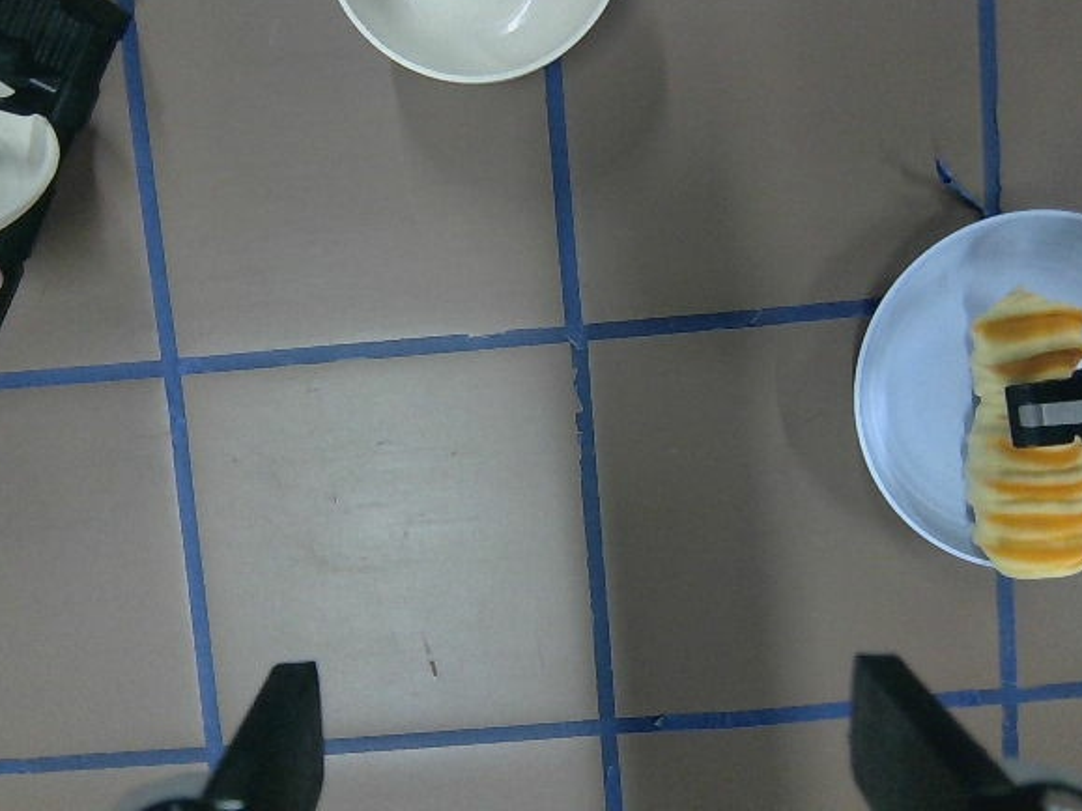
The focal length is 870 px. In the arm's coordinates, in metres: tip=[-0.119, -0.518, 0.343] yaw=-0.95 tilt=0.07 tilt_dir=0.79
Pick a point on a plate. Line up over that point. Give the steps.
Plate: at (912, 382)
Spot straight below the gripper: (547, 438)
Gap right in the image ≈ 0.211 m
Gap up in the image ≈ 0.029 m
Image right, in the arm's axes = (cos(yaw), sin(yaw)) = (cos(-0.95), sin(-0.95)) = (0.582, -0.813)
Image up, in the arm's axes = (-sin(yaw), cos(yaw)) = (0.813, 0.582)
Move = gap right · image right + gap up · image up = 0.211 · (0.582, -0.813) + 0.029 · (0.813, 0.582) = (0.146, -0.155) m
Target = tip + move = (-0.119, -0.518) + (0.146, -0.155) = (0.027, -0.673) m
Length of the move = √(0.146² + (-0.155)²) = 0.213 m
Already lined up (within 0.02 m)? 0.213 ≥ 0.02, so no
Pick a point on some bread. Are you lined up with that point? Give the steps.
Bread: at (1038, 497)
Spot straight below the gripper: (547, 438)
Gap right in the image ≈ 0.259 m
Gap up in the image ≈ -0.032 m
Image right, in the arm's axes = (cos(yaw), sin(yaw)) = (cos(-0.95), sin(-0.95)) = (0.582, -0.813)
Image up, in the arm's axes = (-sin(yaw), cos(yaw)) = (0.813, 0.582)
Move = gap right · image right + gap up · image up = 0.259 · (0.582, -0.813) + (-0.032) · (0.813, 0.582) = (0.125, -0.229) m
Target = tip + move = (-0.119, -0.518) + (0.125, -0.229) = (0.006, -0.747) m
Length of the move = √(0.125² + (-0.229)²) = 0.261 m
Lined up (within 0.02 m)? 0.261 ≥ 0.02, so no
